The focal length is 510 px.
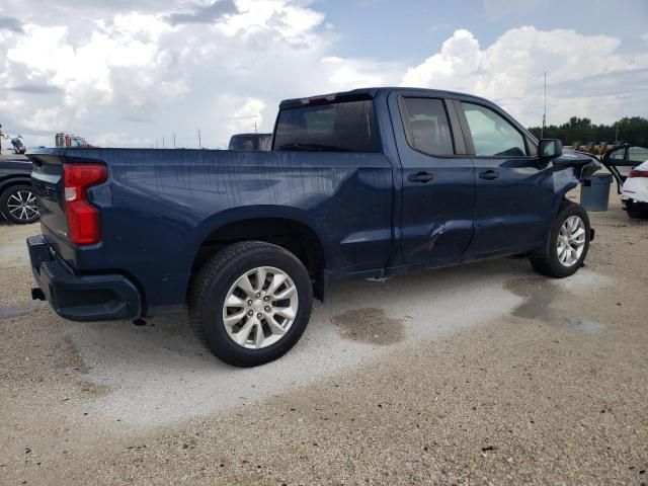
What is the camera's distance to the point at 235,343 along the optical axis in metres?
3.16

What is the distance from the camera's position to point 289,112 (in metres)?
4.63

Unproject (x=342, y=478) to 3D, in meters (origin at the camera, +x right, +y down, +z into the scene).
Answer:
(0.08, 1.03, 2.22)

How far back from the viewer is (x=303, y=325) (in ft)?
11.2

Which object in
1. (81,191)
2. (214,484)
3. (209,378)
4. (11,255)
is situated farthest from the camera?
(11,255)

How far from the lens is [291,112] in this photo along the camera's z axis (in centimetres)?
461

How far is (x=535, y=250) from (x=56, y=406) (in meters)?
4.35

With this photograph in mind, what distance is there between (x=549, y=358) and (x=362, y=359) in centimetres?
124

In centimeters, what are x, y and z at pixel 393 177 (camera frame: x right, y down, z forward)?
(50, -48, 369)

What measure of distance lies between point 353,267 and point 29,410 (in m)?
2.17

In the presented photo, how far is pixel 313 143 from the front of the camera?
169 inches

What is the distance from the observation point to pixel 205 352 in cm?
357

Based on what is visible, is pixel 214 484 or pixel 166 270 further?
pixel 166 270

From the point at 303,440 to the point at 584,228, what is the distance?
4.23 metres

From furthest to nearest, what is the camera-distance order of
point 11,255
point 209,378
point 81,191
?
point 11,255 > point 209,378 > point 81,191

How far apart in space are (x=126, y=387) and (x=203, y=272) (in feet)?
2.76

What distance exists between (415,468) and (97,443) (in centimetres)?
155

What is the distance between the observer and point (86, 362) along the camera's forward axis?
341 centimetres

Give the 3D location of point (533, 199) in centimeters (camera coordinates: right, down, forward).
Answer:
(196, -40, 475)

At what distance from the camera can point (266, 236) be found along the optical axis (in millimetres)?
3525

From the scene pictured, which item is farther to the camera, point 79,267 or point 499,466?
point 79,267

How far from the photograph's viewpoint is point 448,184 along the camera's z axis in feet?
13.2

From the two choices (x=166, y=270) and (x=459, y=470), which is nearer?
(x=459, y=470)
